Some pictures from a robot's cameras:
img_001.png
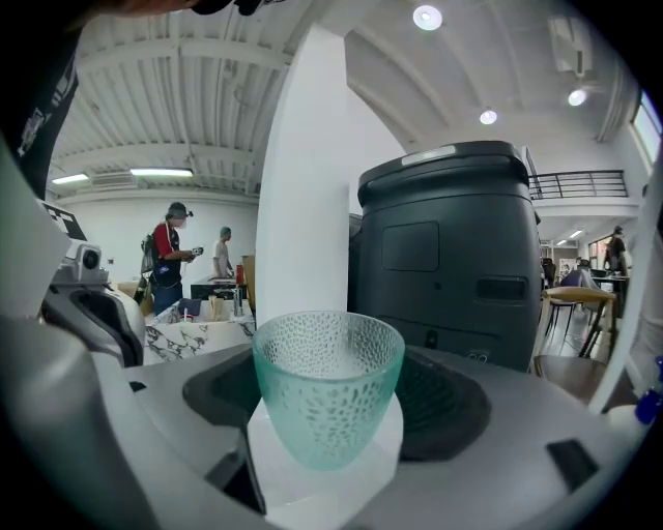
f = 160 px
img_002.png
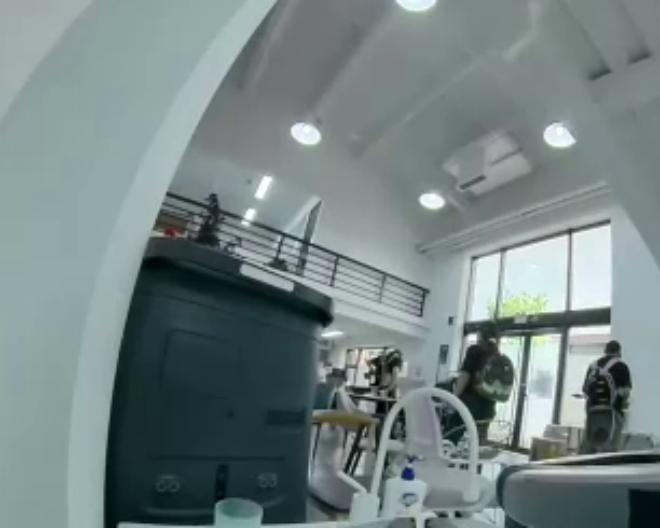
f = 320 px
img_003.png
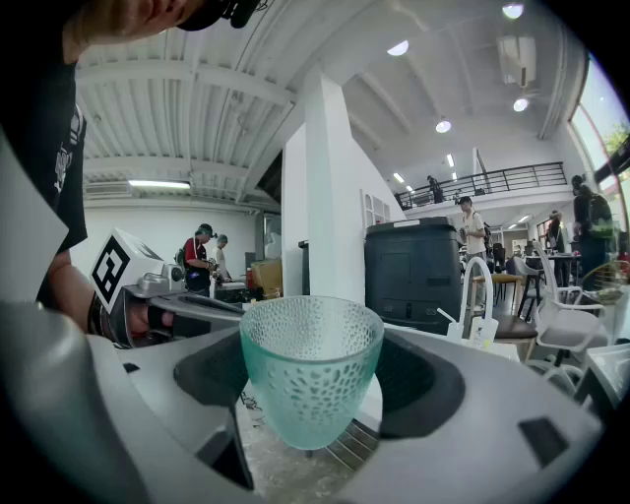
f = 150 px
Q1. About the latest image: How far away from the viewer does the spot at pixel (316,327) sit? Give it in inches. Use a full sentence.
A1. The spot at pixel (316,327) sits 3.7 in from the camera.

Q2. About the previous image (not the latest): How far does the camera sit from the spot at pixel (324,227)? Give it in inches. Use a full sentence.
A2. Judging by eye, the spot at pixel (324,227) is 275.8 in from the camera.

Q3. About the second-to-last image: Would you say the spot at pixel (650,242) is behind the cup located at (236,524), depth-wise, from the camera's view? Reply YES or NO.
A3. YES

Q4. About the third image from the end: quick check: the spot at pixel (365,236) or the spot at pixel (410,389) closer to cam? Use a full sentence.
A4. Measured from the camera, the closer of the spot at pixel (365,236) and the spot at pixel (410,389) is the spot at pixel (410,389).

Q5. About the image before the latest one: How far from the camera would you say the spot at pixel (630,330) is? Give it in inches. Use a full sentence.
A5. The depth of the spot at pixel (630,330) is 138.5 in.

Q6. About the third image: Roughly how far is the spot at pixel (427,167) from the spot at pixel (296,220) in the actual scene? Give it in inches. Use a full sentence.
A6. The spot at pixel (427,167) and the spot at pixel (296,220) sit about 247.6 in from each other.

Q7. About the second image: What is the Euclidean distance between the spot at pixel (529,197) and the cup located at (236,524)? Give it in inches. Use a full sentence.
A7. The 3D distance between the spot at pixel (529,197) and the cup located at (236,524) comes to 263.5 in.

